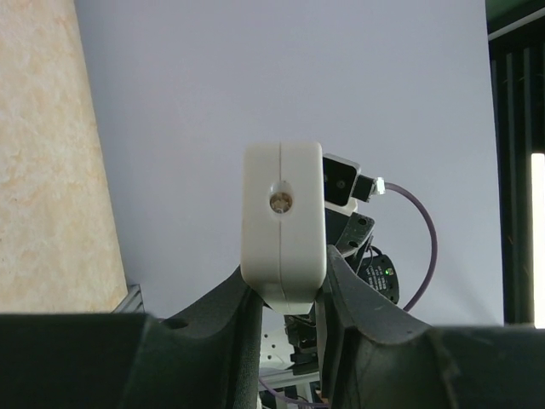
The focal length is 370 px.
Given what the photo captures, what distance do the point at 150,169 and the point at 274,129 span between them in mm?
302

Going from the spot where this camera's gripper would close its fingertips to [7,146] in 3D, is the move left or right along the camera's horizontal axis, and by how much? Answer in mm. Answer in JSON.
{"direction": "left", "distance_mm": 349}

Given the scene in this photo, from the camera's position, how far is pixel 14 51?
53.1cm

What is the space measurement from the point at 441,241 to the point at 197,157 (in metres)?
0.66

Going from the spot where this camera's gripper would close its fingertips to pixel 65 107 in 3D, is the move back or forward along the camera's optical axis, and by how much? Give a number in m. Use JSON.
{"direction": "forward", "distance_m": 0.512}

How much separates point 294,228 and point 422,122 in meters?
0.91

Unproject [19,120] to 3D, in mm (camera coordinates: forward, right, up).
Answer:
(522, -347, 115)

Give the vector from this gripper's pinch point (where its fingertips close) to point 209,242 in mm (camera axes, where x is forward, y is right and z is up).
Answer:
(750, -159, -72)

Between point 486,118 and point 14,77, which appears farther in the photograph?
point 486,118

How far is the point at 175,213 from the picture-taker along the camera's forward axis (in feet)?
2.90

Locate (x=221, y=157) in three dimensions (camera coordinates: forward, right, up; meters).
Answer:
(0.873, -0.118, 0.111)

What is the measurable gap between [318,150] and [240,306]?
0.04m

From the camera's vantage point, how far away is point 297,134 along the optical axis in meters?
0.88

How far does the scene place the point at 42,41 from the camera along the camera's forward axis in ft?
2.00

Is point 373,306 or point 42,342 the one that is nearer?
point 42,342

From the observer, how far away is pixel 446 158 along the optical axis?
2.985 feet

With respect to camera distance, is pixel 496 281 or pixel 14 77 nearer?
pixel 14 77

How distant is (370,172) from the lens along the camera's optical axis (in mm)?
902

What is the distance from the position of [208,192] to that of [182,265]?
189 millimetres

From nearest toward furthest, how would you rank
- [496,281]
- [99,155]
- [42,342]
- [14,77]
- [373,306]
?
[42,342] < [373,306] < [14,77] < [99,155] < [496,281]

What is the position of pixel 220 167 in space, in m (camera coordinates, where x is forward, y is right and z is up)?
(0.876, -0.122, 0.087)

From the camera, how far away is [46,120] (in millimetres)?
592

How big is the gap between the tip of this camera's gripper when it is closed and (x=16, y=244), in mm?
471

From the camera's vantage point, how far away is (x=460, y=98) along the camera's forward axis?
2.929 feet

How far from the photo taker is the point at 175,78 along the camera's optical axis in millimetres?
845

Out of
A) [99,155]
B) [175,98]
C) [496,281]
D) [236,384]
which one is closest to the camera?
[236,384]

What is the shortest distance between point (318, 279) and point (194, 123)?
822mm
